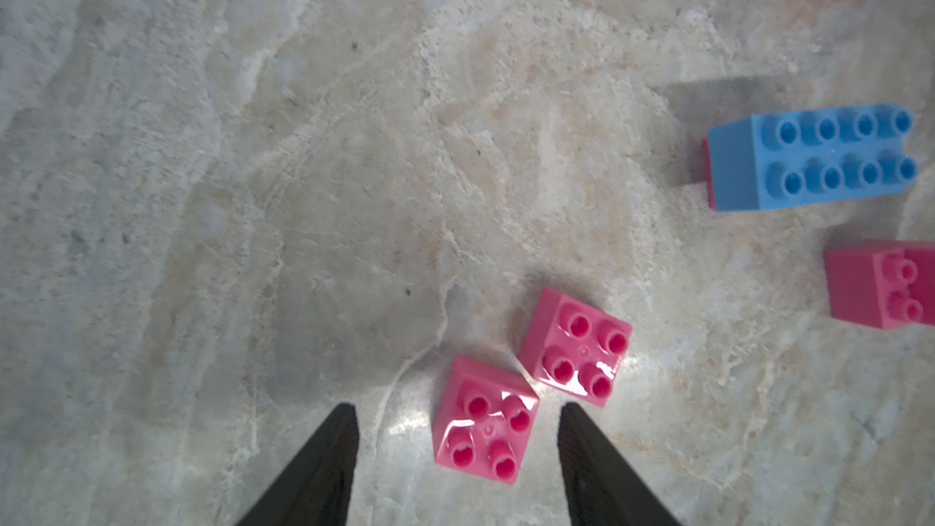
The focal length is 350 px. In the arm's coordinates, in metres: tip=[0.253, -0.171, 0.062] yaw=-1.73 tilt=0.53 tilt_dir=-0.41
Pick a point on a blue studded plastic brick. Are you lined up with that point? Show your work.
Blue studded plastic brick: at (788, 160)
Going straight down, the gripper lands at: (442, 350)
Offset right in the image ≈ 0.120 m
Offset up in the image ≈ 0.068 m
Image right, in the arm's axes = (cos(yaw), sin(yaw)) = (cos(-1.73), sin(-1.73)) = (-0.159, -0.987)
Image up, in the arm's axes = (-sin(yaw), cos(yaw)) = (0.987, -0.159)
Move = offset right × image right + offset up × image up = 0.120 × (-0.159, -0.987) + 0.068 × (0.987, -0.159) = (0.048, -0.129) m
Target = tip + move = (0.253, -0.171) + (0.048, -0.129) = (0.301, -0.300) m
Length of the move = √(0.048² + (-0.129)²) = 0.138 m
Lined up (within 0.02 m)? 0.138 ≥ 0.02, so no
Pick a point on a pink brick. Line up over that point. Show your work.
Pink brick: at (482, 426)
Going straight down, the gripper lands at: (442, 350)
Offset right in the image ≈ 0.012 m
Offset up in the image ≈ -0.020 m
Image right, in the arm's axes = (cos(yaw), sin(yaw)) = (cos(-1.73), sin(-1.73)) = (-0.159, -0.987)
Image up, in the arm's axes = (-sin(yaw), cos(yaw)) = (0.987, -0.159)
Move = offset right × image right + offset up × image up = 0.012 × (-0.159, -0.987) + (-0.020) × (0.987, -0.159) = (-0.022, -0.009) m
Target = tip + move = (0.253, -0.171) + (-0.022, -0.009) = (0.231, -0.180) m
Length of the move = √((-0.022)² + (-0.009)²) = 0.024 m
Lined up already (within 0.02 m)? 0.024 ≥ 0.02, so no
